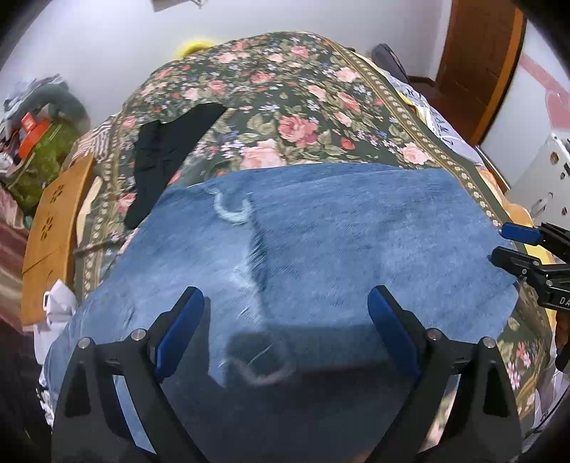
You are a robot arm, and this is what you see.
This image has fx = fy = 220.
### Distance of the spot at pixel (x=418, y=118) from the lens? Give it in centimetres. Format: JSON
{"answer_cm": 36.0}

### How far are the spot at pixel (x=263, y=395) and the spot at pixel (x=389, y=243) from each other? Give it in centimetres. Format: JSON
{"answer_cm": 12.3}

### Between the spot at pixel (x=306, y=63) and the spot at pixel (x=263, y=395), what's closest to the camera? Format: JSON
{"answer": "spot at pixel (x=263, y=395)"}

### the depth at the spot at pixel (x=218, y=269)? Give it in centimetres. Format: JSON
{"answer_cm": 13.6}

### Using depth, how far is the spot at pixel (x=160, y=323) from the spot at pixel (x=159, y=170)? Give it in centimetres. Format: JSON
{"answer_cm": 36.6}

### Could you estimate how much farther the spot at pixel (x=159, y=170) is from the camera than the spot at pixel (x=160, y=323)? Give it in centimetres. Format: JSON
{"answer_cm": 27.7}

